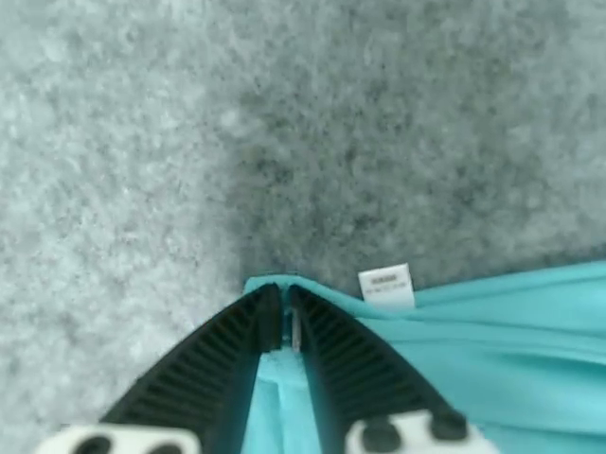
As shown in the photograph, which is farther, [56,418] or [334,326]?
[56,418]

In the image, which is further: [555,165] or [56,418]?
[56,418]

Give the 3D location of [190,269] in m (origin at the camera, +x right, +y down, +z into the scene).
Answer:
(-0.031, 0.011, 0.119)

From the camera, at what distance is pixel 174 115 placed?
4.26 inches

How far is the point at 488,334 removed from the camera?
0.12 metres

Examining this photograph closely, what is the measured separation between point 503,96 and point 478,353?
0.228 feet

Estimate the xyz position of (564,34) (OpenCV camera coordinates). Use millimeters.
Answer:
(64, -47, 104)

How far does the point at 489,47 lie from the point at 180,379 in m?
0.10

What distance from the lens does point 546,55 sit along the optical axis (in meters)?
0.10

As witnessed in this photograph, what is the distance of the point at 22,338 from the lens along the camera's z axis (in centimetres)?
12.4

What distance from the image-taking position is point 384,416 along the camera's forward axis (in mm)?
81

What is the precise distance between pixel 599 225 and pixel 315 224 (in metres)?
0.08

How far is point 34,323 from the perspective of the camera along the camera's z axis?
0.404 ft

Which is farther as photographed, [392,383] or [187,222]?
[187,222]

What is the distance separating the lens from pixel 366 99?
0.352 feet

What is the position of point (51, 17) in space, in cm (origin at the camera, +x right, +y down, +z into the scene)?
(-6.0, -5.0, 10.2)

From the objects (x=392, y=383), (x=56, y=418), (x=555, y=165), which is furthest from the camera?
(x=56, y=418)

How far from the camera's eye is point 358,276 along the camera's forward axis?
12.1 cm

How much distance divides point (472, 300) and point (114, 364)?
0.346ft

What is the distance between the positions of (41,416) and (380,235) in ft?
0.39

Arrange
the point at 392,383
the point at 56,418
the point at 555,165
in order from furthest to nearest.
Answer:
1. the point at 56,418
2. the point at 555,165
3. the point at 392,383

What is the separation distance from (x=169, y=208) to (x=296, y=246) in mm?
36

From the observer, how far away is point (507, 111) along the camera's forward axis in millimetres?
108
